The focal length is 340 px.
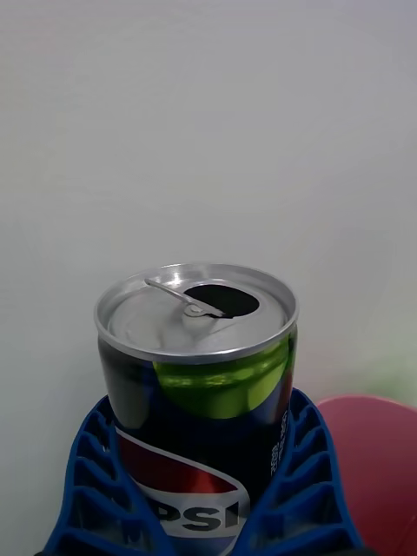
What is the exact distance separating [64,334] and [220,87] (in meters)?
0.166

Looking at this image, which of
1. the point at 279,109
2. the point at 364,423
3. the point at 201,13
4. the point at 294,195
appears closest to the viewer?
the point at 201,13

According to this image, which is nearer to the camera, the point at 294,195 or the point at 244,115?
the point at 244,115

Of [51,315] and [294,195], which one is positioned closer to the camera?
[51,315]

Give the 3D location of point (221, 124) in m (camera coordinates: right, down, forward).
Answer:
(0.008, -0.087, 0.191)

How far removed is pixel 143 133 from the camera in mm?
180

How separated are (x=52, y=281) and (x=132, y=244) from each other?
1.90 inches

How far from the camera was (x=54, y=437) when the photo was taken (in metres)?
0.231

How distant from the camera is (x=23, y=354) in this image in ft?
0.653

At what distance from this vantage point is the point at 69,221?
18.2 centimetres

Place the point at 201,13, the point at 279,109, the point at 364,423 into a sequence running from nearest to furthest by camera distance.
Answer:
the point at 201,13
the point at 279,109
the point at 364,423

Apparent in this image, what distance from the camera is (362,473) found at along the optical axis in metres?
0.319

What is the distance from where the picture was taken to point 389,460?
312 mm

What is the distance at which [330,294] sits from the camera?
0.285 meters

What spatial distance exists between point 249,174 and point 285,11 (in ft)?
0.283

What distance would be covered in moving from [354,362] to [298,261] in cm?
15.2

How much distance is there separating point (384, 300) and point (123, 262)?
0.249 metres

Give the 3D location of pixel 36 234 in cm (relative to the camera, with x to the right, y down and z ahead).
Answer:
(-9.0, -2.4, 17.8)

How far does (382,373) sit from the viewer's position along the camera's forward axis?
0.364 meters

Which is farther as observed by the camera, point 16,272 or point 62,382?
point 62,382

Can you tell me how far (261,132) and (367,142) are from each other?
8.7 cm

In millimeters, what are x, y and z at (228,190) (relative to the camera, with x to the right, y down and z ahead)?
(13, -54, 207)

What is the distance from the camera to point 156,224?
0.649 ft
